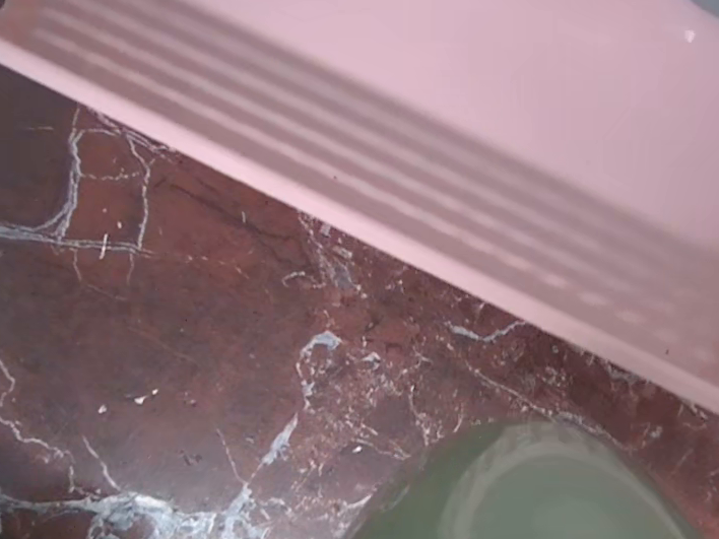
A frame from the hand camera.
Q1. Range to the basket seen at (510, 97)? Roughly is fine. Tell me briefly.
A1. In this image, the depth of the basket seen at (510, 97) is roughly 0.28 m.

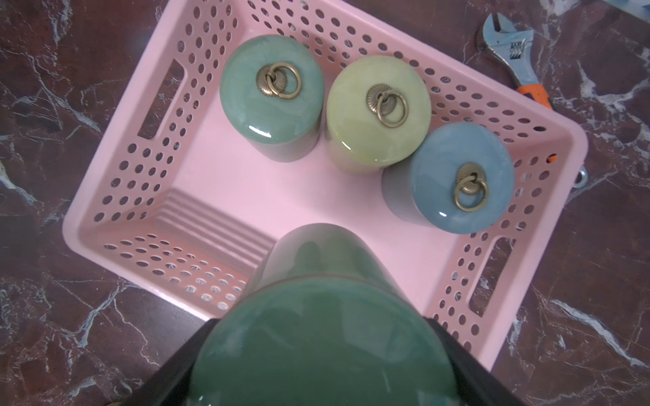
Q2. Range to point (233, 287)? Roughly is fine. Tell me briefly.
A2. In this image, the depth of point (233, 287) is roughly 0.22 m.

